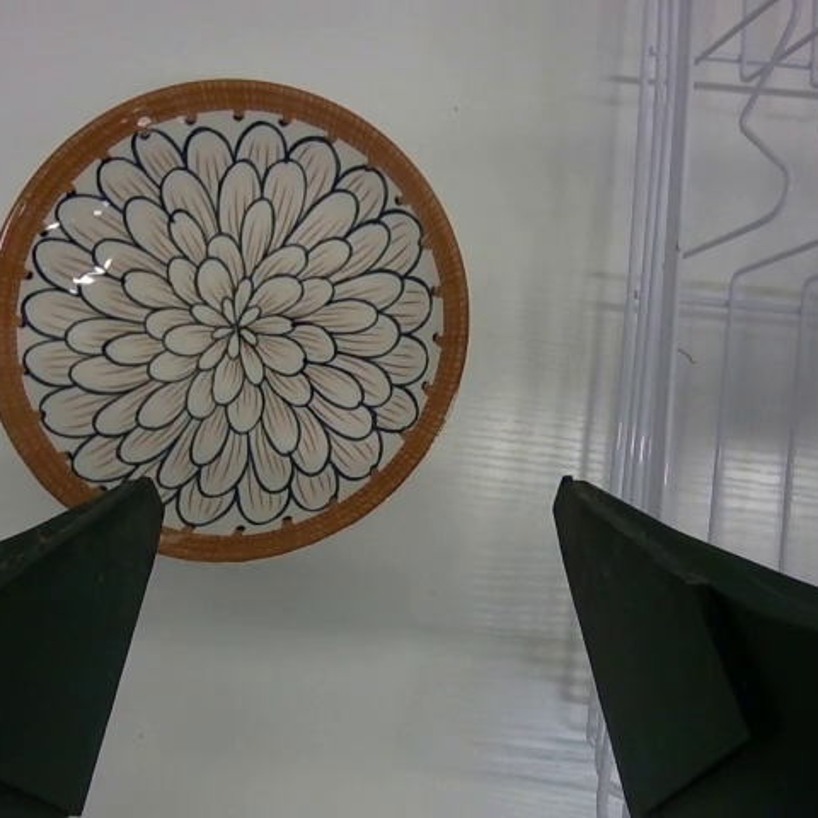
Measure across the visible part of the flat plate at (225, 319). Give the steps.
Actual size ≈ 20.5 cm
Edge pixels: (10, 211), (441, 423)
Size in the image = √((441 - 10)² + (423 - 211)²) = 480 px
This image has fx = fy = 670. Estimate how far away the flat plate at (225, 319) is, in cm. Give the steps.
Distance = focal length · actual size / size in the image = 670 · 20.5 / 480 = 28.6 cm
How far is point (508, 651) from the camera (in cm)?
29.8
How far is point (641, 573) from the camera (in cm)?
10.0
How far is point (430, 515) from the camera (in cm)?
30.4
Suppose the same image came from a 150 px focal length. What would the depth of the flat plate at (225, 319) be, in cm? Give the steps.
Distance = focal length · actual size / size in the image = 150 · 20.5 / 480 = 6.4 cm
